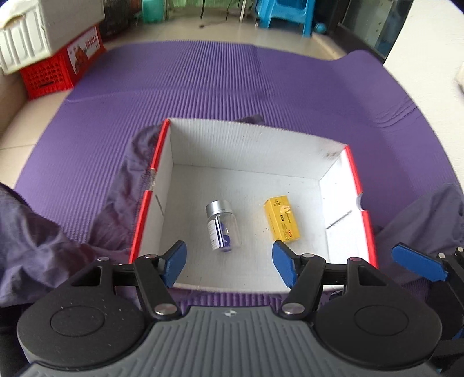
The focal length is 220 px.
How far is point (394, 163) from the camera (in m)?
0.496
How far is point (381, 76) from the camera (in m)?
0.590
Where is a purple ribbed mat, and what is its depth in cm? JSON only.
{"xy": [203, 81], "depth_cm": 56.9}
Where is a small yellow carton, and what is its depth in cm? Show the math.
Position in the image: (282, 219)
Edge pixels: (274, 197), (288, 242)
Span in the image = sqrt((288 - 274)**2 + (242 - 197)**2) = 47 px
Real span ~ 7.3 cm
Depth = focal length * real span / span in the image = 220 * 7.3 / 47 = 34.2 cm
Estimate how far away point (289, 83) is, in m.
0.624
